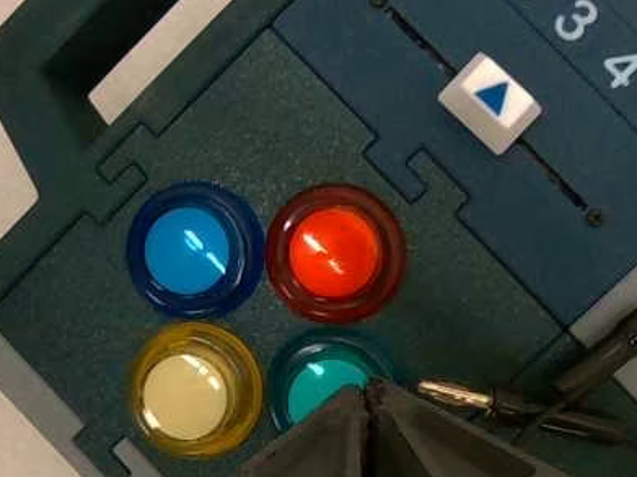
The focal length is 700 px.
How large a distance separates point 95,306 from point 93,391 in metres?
0.021

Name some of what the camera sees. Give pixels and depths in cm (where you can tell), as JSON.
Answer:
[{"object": "white slider", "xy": [492, 103], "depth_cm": 14.8}, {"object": "green button", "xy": [325, 383]}]

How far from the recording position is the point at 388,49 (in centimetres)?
16.4

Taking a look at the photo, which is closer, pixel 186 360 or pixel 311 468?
pixel 311 468

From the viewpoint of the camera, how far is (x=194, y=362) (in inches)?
6.23

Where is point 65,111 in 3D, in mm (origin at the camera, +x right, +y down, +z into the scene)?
(-62, -31, 173)

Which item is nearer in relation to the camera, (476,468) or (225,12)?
(476,468)

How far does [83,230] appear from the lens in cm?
16.9

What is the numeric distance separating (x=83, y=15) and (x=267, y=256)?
74 mm

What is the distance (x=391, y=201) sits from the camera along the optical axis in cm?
16.4

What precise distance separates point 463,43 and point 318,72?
0.112ft

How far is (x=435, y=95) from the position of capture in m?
0.163

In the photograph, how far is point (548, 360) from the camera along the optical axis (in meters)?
0.160

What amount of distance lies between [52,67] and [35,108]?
12mm

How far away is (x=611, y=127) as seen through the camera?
160 millimetres

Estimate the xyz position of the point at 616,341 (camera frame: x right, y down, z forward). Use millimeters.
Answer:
(66, 23, 151)

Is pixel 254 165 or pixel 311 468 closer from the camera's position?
pixel 311 468

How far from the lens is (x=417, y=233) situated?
0.163 meters
